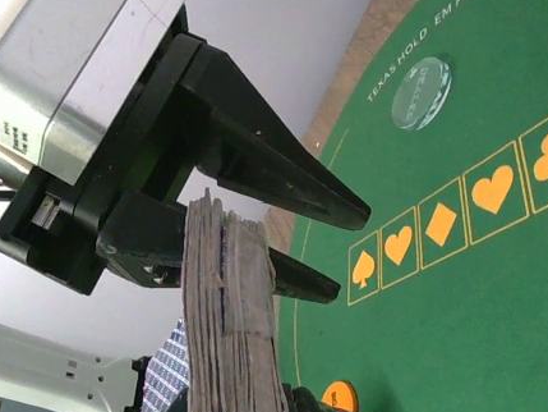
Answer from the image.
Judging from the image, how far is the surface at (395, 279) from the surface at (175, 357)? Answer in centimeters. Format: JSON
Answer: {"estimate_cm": 24.0}
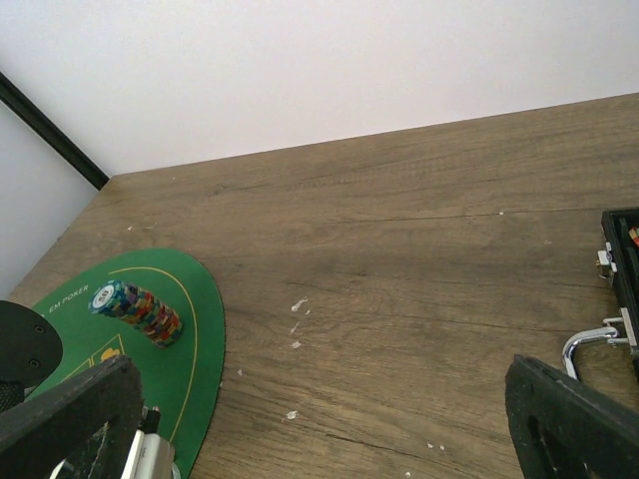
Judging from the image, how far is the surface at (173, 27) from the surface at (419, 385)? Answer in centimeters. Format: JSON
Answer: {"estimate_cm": 54.8}
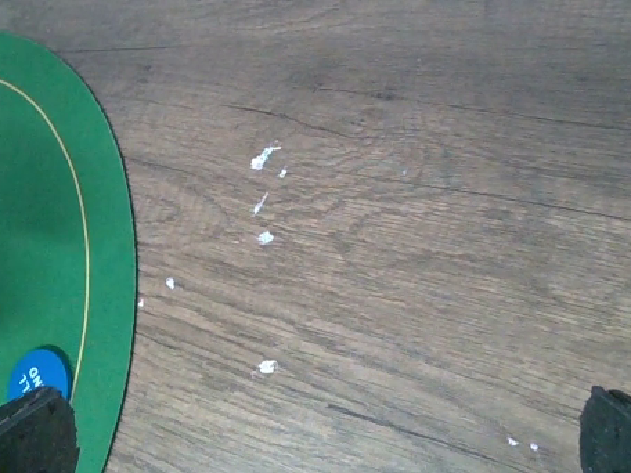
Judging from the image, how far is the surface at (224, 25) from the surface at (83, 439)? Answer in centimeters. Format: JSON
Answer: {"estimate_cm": 25.8}
